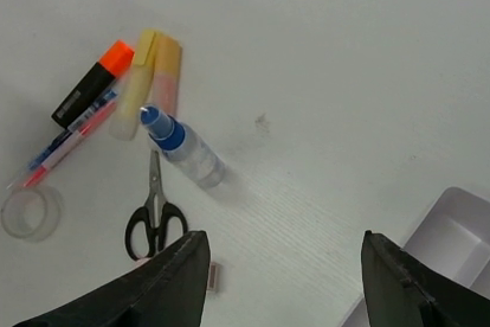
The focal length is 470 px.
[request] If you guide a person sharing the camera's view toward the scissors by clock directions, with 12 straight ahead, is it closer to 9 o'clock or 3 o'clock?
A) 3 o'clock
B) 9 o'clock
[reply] B)
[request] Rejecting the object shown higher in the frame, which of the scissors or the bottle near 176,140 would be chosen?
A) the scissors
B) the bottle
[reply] A)
